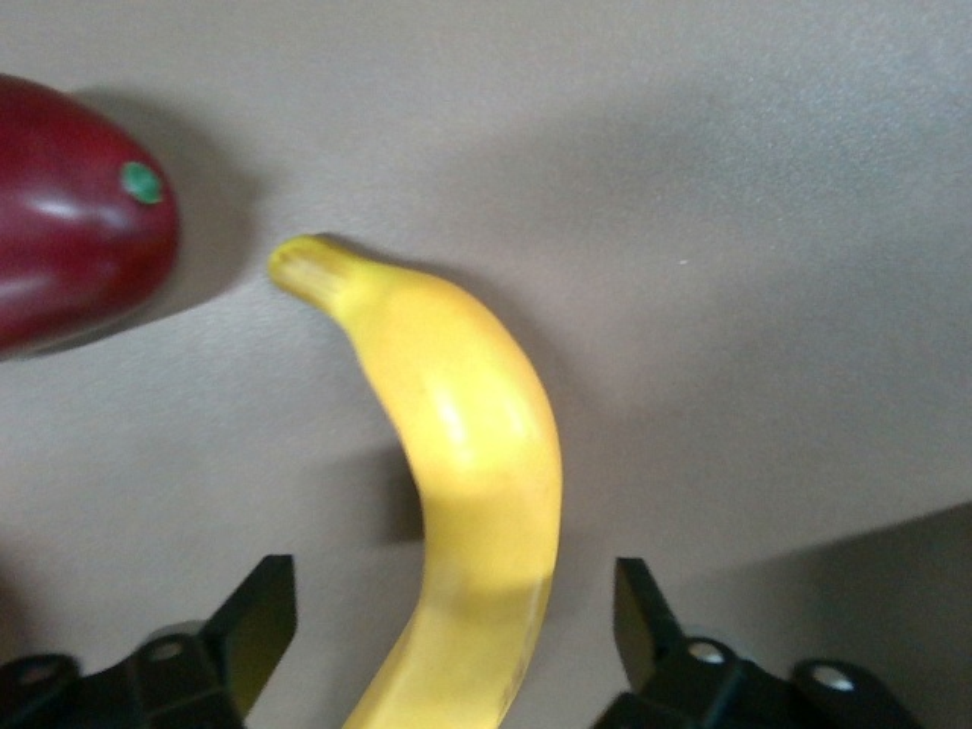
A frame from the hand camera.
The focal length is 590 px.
Q1. For the dark red mango at pixel <69, 228> to have a larger x coordinate than the long curved yellow banana at pixel <463, 441>, which way must the x-axis increase across the image: right or left?
A1. left

Q2. A curtain is lowered over the photo from its top edge. Which of the dark red mango at pixel <69, 228> or the long curved yellow banana at pixel <463, 441> gets covered first?
A2. the dark red mango

Q3. Which half of the picture (right or left) would you mask so that the dark red mango at pixel <69, 228> disappears?
A3. left

